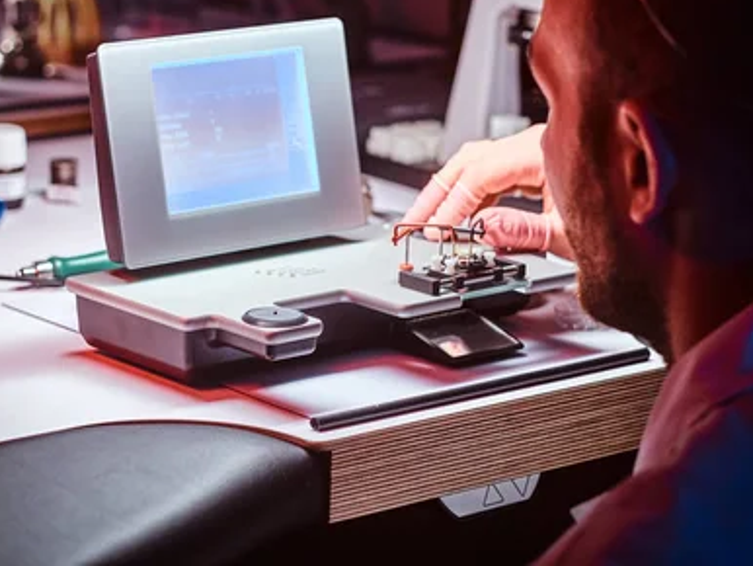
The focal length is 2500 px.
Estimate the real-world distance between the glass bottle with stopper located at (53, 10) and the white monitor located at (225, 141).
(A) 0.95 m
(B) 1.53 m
A

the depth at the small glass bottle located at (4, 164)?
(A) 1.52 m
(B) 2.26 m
B

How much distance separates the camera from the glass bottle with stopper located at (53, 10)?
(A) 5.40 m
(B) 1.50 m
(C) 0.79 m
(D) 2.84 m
D

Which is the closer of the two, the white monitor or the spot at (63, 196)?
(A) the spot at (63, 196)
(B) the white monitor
B

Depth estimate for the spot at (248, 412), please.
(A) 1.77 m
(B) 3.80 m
A

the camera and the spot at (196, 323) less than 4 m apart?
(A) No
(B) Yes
B

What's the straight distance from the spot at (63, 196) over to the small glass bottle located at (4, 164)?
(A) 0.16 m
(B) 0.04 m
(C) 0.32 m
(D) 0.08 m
D

